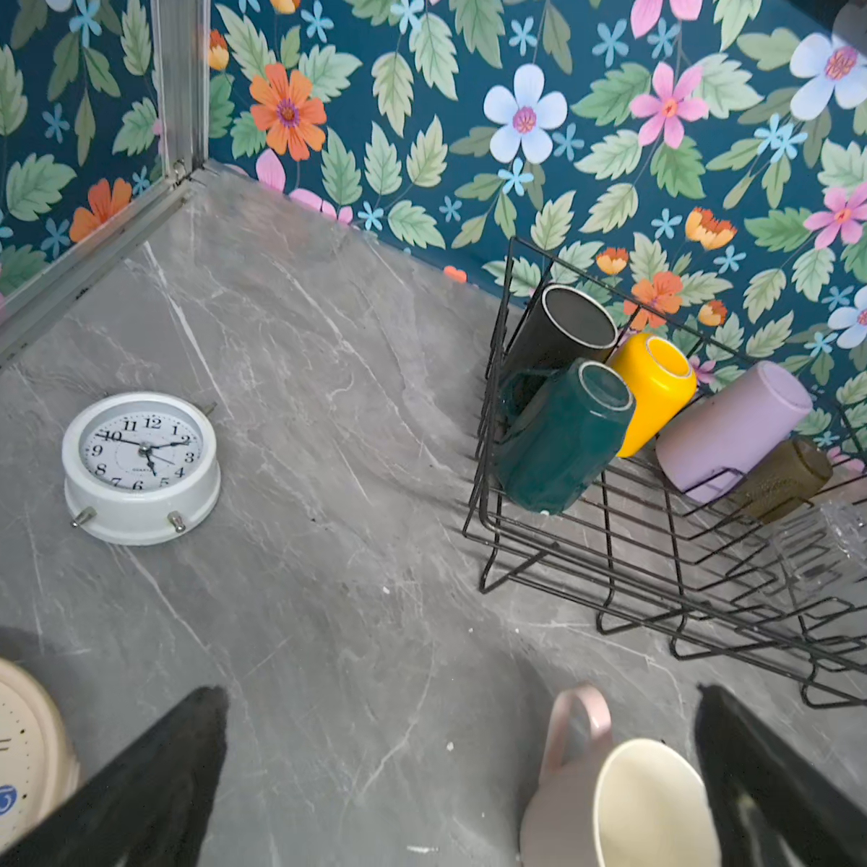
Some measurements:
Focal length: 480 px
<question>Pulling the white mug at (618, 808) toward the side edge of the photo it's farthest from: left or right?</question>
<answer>Left</answer>
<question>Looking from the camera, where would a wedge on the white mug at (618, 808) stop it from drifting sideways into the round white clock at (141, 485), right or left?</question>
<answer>Left</answer>
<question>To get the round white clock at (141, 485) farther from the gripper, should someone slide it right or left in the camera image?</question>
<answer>Left</answer>
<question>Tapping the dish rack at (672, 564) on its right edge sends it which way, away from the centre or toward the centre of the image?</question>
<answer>Toward the centre</answer>
